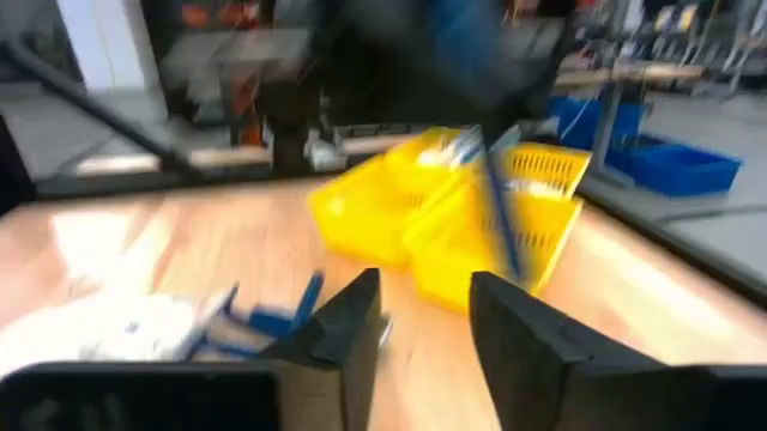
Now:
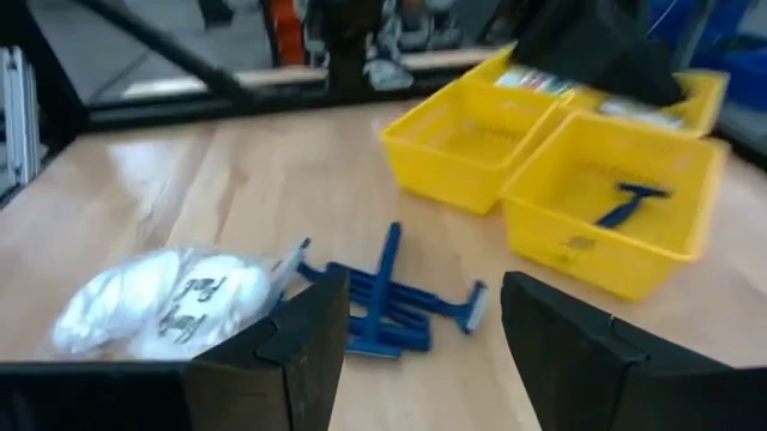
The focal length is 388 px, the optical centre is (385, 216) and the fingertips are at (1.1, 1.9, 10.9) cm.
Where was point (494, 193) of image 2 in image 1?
[403, 244]
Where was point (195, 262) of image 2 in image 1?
[125, 308]
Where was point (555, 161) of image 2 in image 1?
[454, 218]
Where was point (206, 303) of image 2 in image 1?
[131, 341]
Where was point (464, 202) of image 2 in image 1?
[381, 254]
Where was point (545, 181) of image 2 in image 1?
[446, 234]
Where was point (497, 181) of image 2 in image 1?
[407, 235]
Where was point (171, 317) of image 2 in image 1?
[97, 352]
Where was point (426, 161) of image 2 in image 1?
[345, 218]
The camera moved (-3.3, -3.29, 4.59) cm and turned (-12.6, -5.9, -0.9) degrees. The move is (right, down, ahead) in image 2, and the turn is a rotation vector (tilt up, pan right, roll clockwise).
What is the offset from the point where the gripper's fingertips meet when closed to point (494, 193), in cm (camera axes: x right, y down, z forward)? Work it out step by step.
Same point in image 1: (403, 244)
Lens distortion: small
Corrected for the turn = (403, 244) rotated by (12.6, 5.9, 0.9) degrees = (444, 159)
Parallax in x = 444 − 494 = -50 px
Pixels from centre = 444 − 385 = 59 px
Depth = (focal length × move right − pixels from centre × move ahead) ÷ parallax = (388 × (-3.3) − 59 × 4.59) ÷ (-50) = (-1280.4 − 270.81) ÷ (-50) = -1551.21 ÷ (-50) = 31.0 cm
Right of the camera = (x − centre x) × depth ÷ focal length = (494 − 385) × 31.0 ÷ 388 = 8.7 cm
Down from the camera = (y − centre y) × depth ÷ focal length = (193 − 216) × 31.0 ÷ 388 = -1.8 cm
Offset = (right, down, depth) − fingertips = (8.7, -1.8, 31.0) − (1.1, 1.9, 10.9) = (7.6, -3.7, 20.1) cm
Is that point where the fingertips would close? no
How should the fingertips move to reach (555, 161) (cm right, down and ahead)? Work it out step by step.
Same point in image 1: (454, 218)
Lens distortion: small
Corrected for the turn = (454, 218) rotated by (12.6, 5.9, 0.9) degrees = (499, 132)
Parallax in x = 499 − 555 = -56 px
Pixels from centre = 499 − 385 = 114 px
Depth = (focal length × move right − pixels from centre × move ahead) ÷ parallax = (388 × (-3.3) − 114 × 4.59) ÷ (-56) = (-1280.4 − 523.26) ÷ (-56) = -1803.66 ÷ (-56) = 32.2 cm
Right of the camera ≈ 14.1 cm
Down from the camera ≈ -4.7 cm
Offset = (right, down, depth) − fingertips = (14.1, -4.7, 32.2) − (1.1, 1.9, 10.9) = (13.0, -6.6, 21.3) cm
Is that point where the fingertips would close? no
